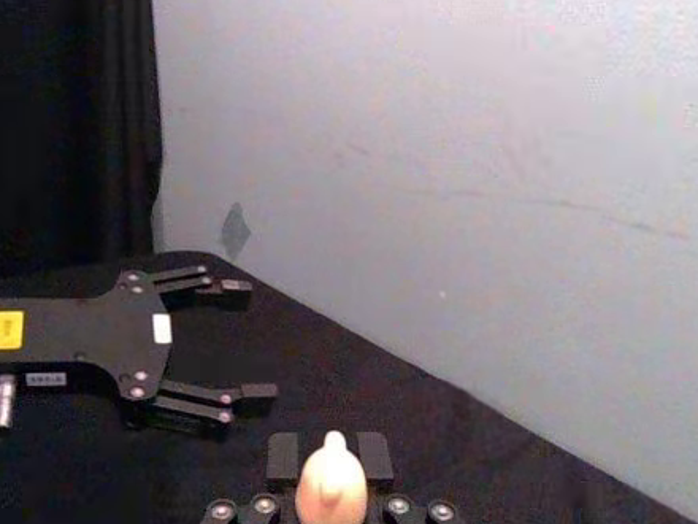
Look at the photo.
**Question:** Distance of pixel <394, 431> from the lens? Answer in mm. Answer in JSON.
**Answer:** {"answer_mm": 477}

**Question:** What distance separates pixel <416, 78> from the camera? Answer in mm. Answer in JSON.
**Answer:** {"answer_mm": 530}

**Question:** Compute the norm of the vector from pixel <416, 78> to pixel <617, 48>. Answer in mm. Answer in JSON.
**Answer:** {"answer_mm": 169}

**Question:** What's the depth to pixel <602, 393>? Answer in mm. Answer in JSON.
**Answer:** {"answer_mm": 458}

